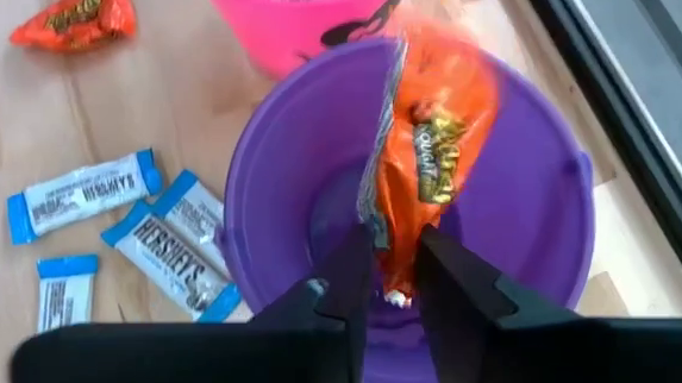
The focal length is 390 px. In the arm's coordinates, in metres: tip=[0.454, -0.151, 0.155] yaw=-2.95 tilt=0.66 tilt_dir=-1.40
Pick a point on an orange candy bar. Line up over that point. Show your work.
Orange candy bar: pixel (91, 18)
Where the gripper would land: (399, 245)
Error right in the picture ≈ -0.200 m
Error up in the picture ≈ 0.174 m
Picture right, in the arm's axes = (cos(yaw), sin(yaw)) = (cos(-2.95), sin(-2.95)) = (-0.982, -0.190)
Picture up, in the arm's axes = (-sin(yaw), cos(yaw)) = (0.190, -0.982)
Move = error right · picture right + error up · picture up = -0.200 · (-0.982, -0.190) + 0.174 · (0.190, -0.982) = (0.229, -0.133) m
Target = tip + move = (0.454, -0.151) + (0.229, -0.133) = (0.683, -0.284) m
Length of the move = √(0.229² + (-0.133)²) = 0.265 m
Lined up before moving (within 0.02 m)? 0.265 ≥ 0.02, so no
